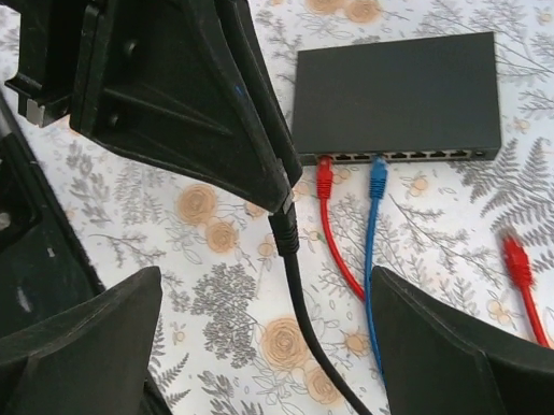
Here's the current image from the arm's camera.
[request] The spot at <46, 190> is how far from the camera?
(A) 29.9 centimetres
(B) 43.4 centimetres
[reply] B
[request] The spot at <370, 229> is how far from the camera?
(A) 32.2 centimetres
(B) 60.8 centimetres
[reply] A
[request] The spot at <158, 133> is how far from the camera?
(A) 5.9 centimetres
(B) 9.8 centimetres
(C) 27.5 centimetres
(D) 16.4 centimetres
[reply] D
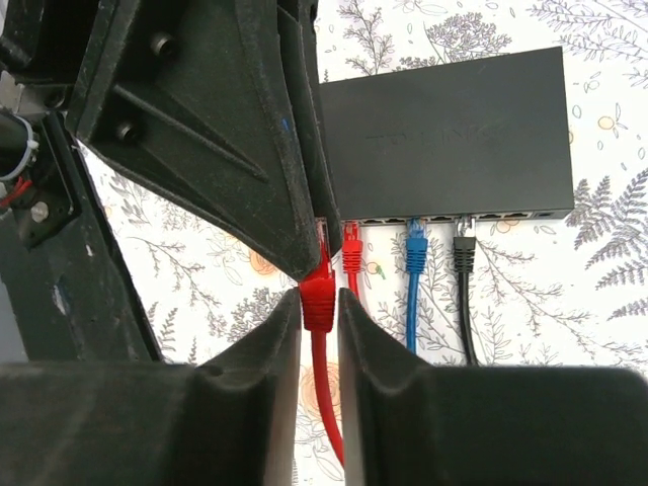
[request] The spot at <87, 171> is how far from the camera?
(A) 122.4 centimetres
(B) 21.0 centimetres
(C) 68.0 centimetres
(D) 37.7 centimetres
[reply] D
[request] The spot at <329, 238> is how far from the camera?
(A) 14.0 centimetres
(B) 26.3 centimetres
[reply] A
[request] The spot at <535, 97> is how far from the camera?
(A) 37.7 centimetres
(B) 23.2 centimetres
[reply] B
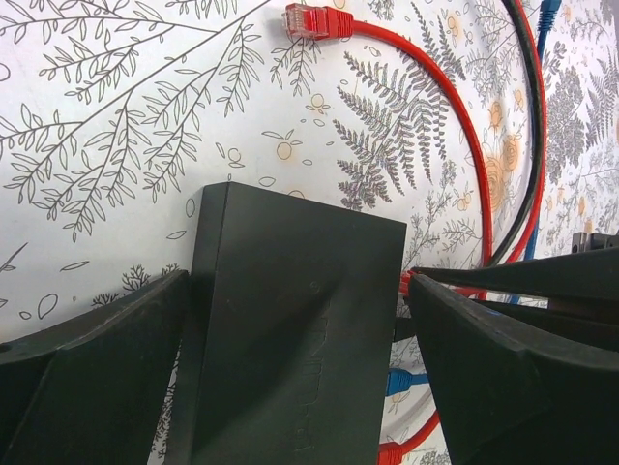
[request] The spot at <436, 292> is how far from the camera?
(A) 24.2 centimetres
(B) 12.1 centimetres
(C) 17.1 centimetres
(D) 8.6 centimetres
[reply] B
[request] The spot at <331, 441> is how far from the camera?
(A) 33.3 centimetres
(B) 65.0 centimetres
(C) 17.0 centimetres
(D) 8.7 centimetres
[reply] C
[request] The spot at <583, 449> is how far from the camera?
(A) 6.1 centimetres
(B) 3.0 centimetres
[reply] A
